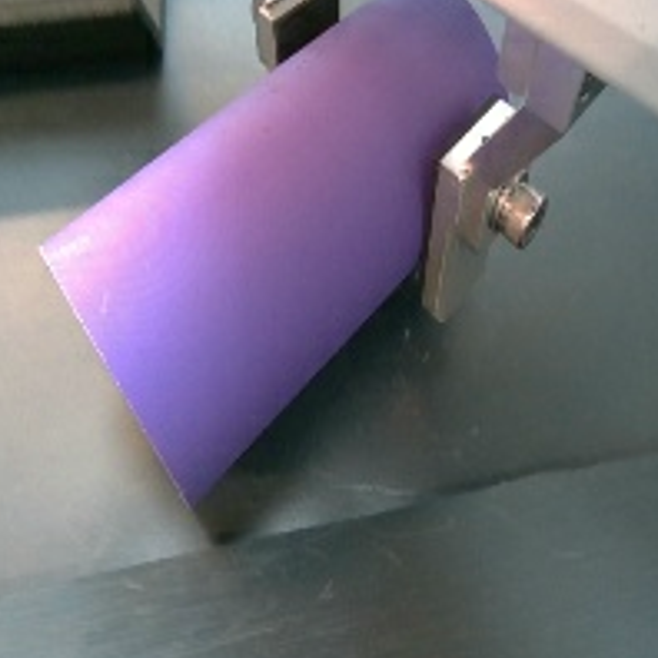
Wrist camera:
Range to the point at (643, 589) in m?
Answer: 0.094
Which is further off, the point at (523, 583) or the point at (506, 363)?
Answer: point at (506, 363)
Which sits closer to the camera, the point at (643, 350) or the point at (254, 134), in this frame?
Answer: point at (254, 134)
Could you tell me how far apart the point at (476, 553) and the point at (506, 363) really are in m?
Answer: 0.055
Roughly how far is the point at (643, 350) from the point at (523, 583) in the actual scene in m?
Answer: 0.084
